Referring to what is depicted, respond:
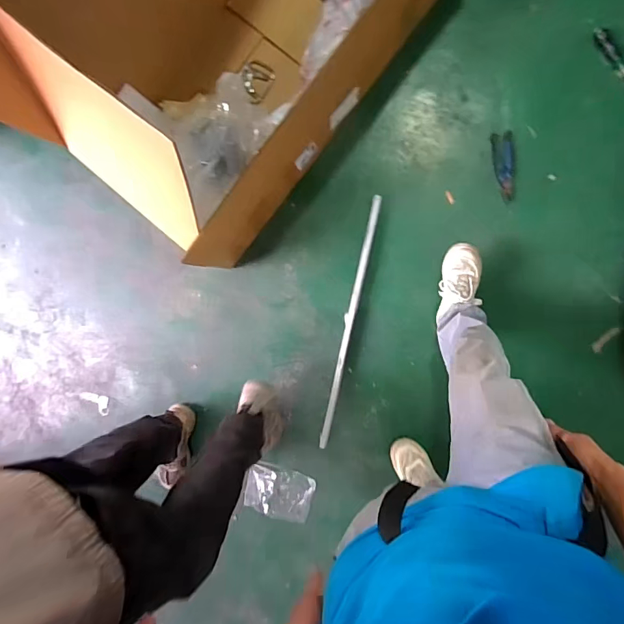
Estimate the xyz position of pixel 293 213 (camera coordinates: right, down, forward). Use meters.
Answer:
(-0.054, -0.310, 1.411)

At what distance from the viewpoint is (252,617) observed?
134.8cm

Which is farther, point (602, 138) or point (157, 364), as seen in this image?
point (157, 364)

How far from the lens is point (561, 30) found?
1159 mm

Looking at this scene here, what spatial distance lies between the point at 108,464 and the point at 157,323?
0.604 metres

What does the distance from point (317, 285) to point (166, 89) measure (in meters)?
0.725

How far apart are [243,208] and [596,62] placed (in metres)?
1.023

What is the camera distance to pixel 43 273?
62.60 inches

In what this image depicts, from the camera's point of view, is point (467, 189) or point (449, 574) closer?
point (449, 574)

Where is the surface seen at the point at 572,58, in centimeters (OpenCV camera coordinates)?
(70.5, -68.3, 115.3)

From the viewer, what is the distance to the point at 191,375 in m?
1.488

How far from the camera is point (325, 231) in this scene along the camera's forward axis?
139.1cm

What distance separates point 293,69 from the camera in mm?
1397

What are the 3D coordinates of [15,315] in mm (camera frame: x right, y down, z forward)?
(-996, 15, 1599)

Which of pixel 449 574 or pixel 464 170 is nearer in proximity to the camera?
pixel 449 574

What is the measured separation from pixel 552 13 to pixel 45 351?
1.862 m

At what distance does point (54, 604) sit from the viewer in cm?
55.0

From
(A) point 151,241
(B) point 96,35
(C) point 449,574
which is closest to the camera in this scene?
(C) point 449,574

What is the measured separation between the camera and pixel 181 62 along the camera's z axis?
1349 mm

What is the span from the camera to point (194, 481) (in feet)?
3.434

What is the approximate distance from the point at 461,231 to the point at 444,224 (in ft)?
0.168

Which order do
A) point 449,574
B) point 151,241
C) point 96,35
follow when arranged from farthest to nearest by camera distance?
point 151,241 → point 96,35 → point 449,574

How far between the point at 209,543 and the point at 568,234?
3.999ft
